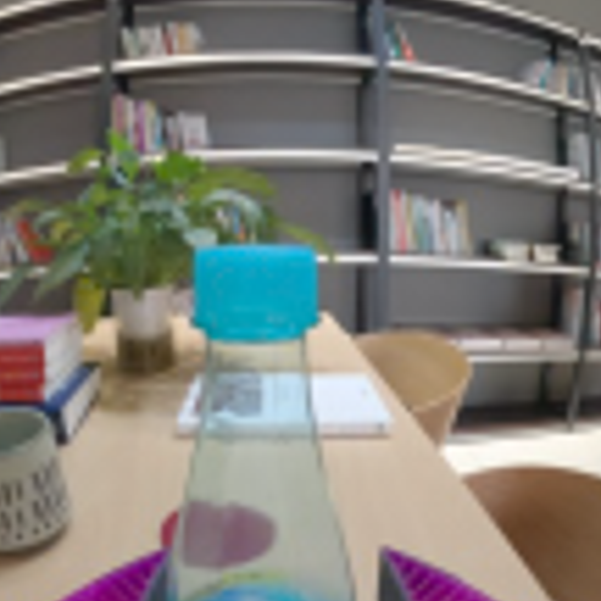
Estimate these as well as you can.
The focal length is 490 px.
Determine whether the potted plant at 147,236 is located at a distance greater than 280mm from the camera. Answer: yes
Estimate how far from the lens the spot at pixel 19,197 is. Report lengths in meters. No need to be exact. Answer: 2.03m
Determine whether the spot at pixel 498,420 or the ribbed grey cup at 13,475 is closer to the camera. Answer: the ribbed grey cup at 13,475
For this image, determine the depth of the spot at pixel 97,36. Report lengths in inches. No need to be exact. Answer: 76in
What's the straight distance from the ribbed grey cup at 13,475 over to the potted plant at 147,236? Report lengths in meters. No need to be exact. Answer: 0.39m
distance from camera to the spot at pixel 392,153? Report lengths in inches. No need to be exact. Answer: 74in
